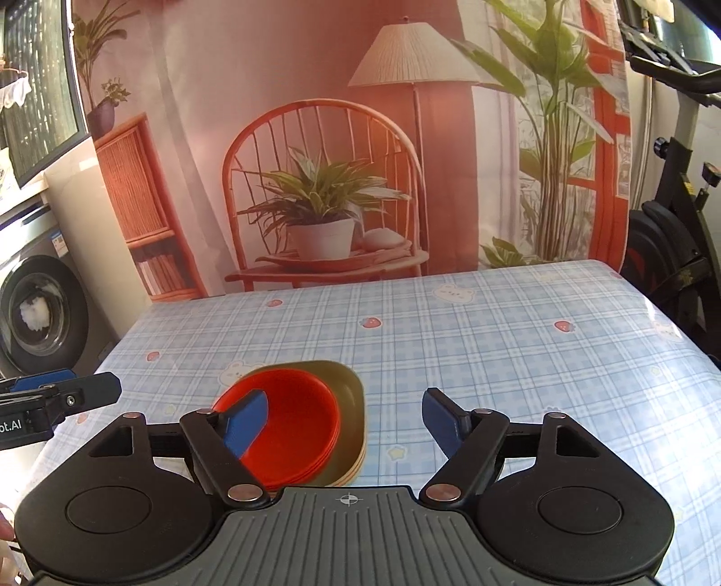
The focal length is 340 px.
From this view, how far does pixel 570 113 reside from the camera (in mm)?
486

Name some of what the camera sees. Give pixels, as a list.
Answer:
- red bowls (293, 424)
- olive plates (347, 396)

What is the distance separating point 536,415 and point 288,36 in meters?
0.711

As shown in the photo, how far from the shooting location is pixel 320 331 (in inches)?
19.06

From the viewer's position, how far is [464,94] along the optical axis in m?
0.506

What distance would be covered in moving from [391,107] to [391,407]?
20.51 inches

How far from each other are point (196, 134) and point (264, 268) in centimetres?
34.9

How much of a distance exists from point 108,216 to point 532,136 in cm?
141.1

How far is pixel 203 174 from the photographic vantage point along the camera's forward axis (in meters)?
0.633

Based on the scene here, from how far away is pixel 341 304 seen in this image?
0.537 meters

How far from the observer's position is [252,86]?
1.708ft

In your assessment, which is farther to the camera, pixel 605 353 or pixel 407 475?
pixel 605 353

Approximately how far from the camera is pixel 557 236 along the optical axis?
65.4 centimetres

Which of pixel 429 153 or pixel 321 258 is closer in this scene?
pixel 429 153

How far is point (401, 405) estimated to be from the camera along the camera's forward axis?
350 millimetres

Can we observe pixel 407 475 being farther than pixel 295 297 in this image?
No

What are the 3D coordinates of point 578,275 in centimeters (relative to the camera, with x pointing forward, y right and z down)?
(48.9, 40.4, -7.0)

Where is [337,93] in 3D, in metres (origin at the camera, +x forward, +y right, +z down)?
(0.526, -0.021, -0.410)
